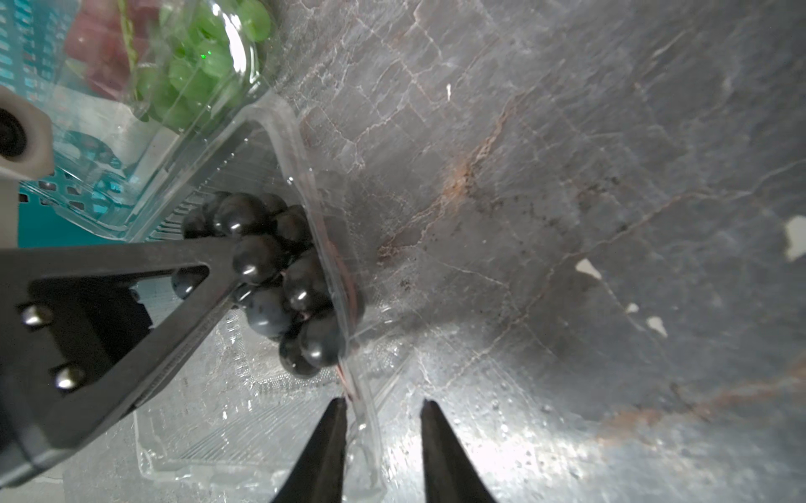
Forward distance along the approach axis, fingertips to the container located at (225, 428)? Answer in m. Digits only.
0.079
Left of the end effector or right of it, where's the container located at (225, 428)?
left
